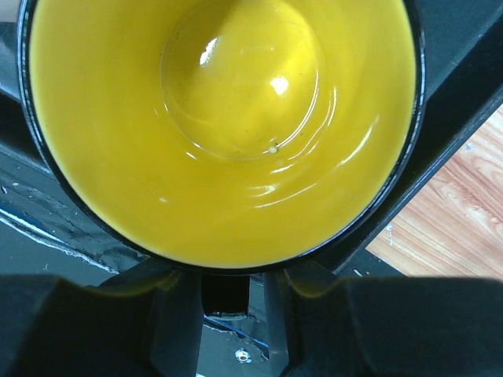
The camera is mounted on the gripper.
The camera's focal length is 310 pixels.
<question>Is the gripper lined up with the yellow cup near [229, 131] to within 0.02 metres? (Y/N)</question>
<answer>N</answer>
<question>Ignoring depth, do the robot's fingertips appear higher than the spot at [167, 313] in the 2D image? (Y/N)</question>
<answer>Y</answer>
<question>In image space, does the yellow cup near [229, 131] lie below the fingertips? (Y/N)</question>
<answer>N</answer>
